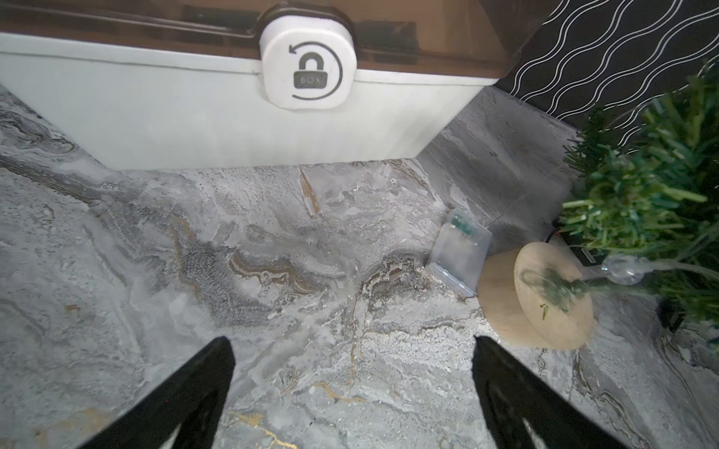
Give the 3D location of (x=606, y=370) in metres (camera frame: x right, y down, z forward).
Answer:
(0.288, 0.169, 0.286)

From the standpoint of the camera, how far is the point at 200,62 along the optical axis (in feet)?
0.422

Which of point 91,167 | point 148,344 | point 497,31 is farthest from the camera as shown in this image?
point 91,167

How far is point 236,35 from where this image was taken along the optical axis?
122 mm

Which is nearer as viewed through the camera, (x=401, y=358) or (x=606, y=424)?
(x=401, y=358)

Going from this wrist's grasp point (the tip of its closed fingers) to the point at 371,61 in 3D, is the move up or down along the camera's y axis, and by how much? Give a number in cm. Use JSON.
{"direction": "up", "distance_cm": 13.5}

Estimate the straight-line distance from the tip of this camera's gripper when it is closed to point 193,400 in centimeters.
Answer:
5.2

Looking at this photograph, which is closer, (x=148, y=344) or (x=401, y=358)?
(x=148, y=344)

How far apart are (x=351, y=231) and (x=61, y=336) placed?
0.227 metres

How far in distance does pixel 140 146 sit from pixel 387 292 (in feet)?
0.768

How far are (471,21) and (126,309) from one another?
299 mm

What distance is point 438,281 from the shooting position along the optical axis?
0.267 m

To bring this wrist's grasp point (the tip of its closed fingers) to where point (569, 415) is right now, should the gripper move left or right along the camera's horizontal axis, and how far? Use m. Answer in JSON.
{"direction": "right", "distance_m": 0.051}

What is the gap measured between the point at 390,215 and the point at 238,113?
17.4 cm

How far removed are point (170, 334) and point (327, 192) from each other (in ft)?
0.565

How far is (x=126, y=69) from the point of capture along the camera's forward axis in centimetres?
12.8

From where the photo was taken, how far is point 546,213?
350mm

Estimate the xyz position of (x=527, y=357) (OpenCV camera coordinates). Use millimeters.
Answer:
(183, 143, 265)

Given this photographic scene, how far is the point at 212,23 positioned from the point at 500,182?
1.167 ft

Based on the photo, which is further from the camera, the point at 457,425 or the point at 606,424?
the point at 606,424

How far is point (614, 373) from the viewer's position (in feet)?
0.944

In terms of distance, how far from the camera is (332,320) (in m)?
0.225

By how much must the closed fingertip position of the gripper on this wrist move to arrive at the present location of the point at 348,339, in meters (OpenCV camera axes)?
(-0.005, 0.055, 0.128)

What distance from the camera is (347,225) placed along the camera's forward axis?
26.1 centimetres

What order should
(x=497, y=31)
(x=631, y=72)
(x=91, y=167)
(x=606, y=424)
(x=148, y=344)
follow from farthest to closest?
(x=631, y=72) → (x=606, y=424) → (x=91, y=167) → (x=148, y=344) → (x=497, y=31)

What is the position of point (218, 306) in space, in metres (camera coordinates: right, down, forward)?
(-0.111, 0.072, 0.205)

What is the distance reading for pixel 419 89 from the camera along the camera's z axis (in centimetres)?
18.7
